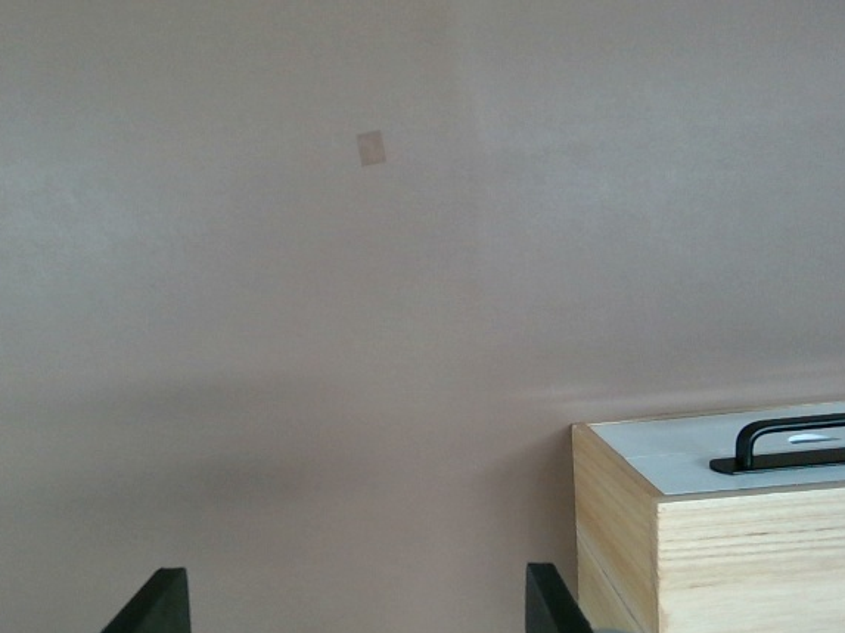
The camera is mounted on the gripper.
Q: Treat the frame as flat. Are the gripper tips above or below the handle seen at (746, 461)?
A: The gripper tips appear below the handle seen at (746, 461) in the frame.
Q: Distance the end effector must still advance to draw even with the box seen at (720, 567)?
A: Roughly 21.1 centimetres ahead of the tips.
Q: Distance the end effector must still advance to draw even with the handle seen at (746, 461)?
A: Roughly 25.1 centimetres ahead of the tips.
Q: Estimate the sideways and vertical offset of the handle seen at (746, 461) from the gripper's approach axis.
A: Move 26.8 centimetres to the right and 3.4 centimetres down.
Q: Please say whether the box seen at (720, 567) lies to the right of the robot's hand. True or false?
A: True.
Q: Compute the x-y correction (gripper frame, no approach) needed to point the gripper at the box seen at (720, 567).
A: To center the box seen at (720, 567) on the tool axis, the gripper moves 22.9 centimetres to the right and 9.6 centimetres down.
